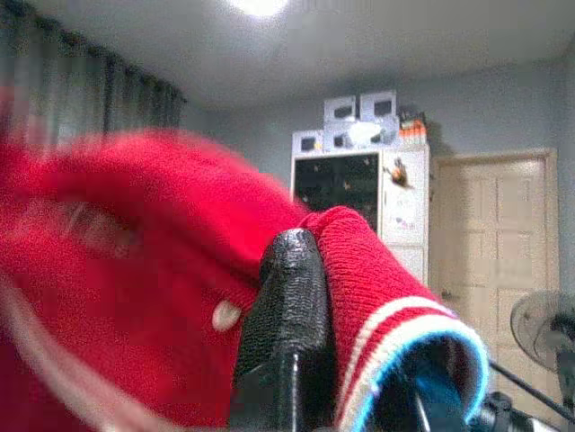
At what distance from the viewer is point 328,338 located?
5.8cm

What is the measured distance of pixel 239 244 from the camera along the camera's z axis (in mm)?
94

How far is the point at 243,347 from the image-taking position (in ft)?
0.201

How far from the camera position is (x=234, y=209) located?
0.332 ft

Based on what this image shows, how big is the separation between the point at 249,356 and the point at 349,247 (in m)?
0.028

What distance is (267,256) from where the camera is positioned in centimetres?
8.0

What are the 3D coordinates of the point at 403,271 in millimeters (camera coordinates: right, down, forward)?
(21, 10, 68)

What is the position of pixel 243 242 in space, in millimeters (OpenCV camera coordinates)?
(-12, 7, 95)

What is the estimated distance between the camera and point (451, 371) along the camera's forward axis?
0.206 feet

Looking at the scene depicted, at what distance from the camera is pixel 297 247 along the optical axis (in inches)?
2.99

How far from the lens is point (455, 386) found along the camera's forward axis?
64 mm

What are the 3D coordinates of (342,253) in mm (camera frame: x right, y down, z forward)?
(10, 7, 72)

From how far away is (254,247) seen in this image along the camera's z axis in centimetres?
9.4

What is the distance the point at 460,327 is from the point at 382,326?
1.4 cm
